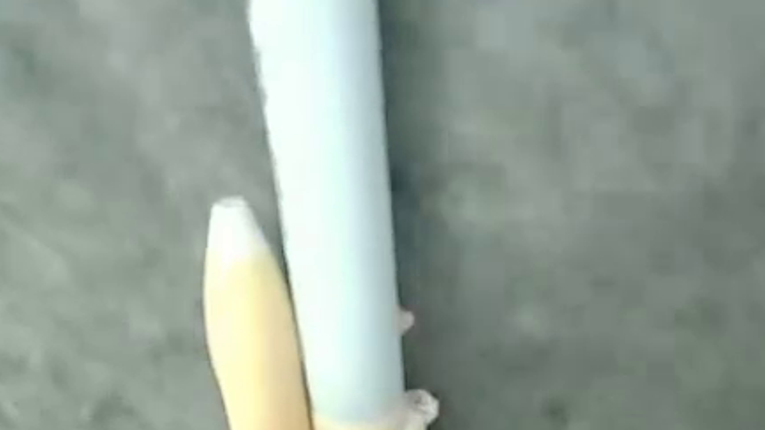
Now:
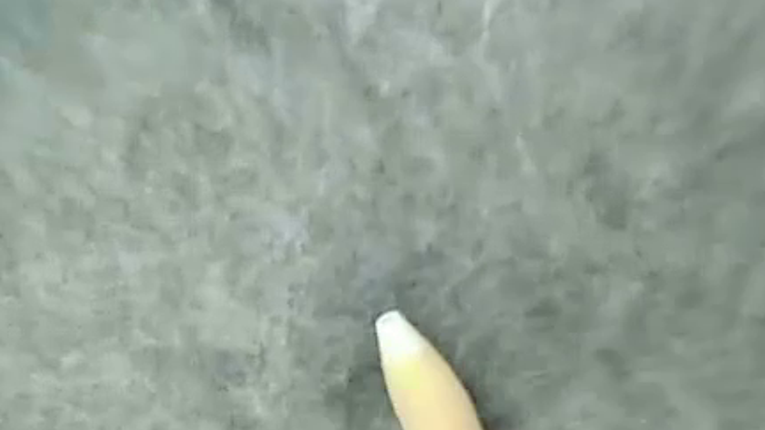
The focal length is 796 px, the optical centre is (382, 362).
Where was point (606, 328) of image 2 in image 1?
out of view
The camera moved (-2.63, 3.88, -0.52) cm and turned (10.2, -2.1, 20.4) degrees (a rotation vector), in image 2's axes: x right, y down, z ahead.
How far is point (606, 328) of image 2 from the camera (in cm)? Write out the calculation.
In image 1: out of view, so can't triangulate
Depth ~ 12.5 cm
